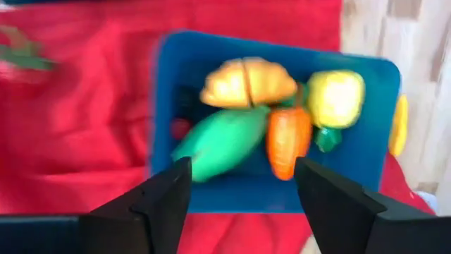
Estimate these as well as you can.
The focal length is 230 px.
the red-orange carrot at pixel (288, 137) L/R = right
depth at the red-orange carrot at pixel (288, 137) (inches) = 7
